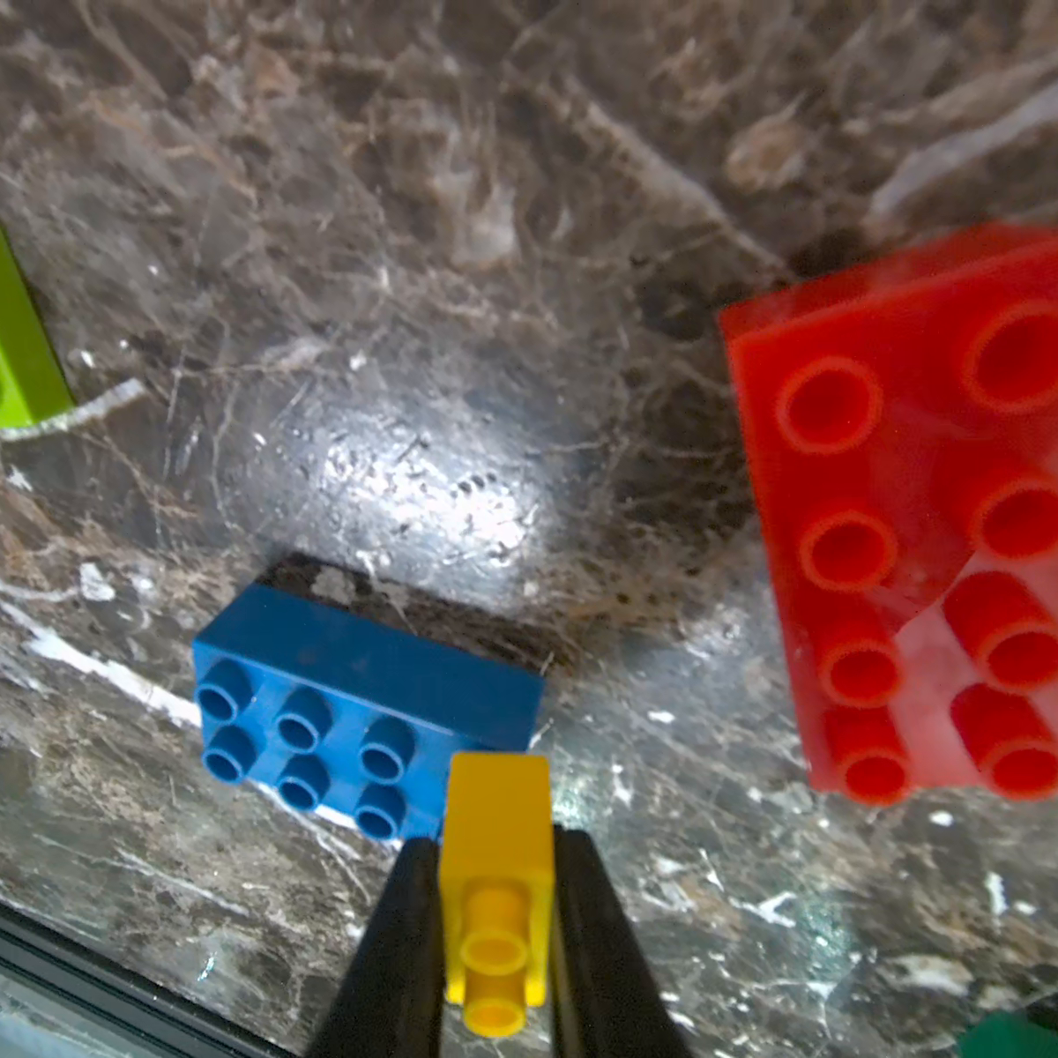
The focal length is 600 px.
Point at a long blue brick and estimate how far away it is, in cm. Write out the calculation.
Position in the image: (331, 699)
Opposite edges: (325, 805), (383, 626)
Size in pixels = √((383 - 325)² + (805 - 626)²) = 188 px
Actual size ≈ 3.6 cm
Depth = focal length · actual size / size in pixels = 600 · 3.6 / 188 = 11.5 cm
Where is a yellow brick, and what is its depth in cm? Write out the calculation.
Position in the image: (495, 846)
Opposite edges: (440, 894), (552, 894)
Size in pixels = 552 - 440 = 112 px
Actual size ≈ 1.5 cm
Depth = focal length · actual size / size in pixels = 600 · 1.5 / 112 = 8.0 cm
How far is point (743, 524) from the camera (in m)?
0.093
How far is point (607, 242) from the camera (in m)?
0.080
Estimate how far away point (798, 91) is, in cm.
6.9
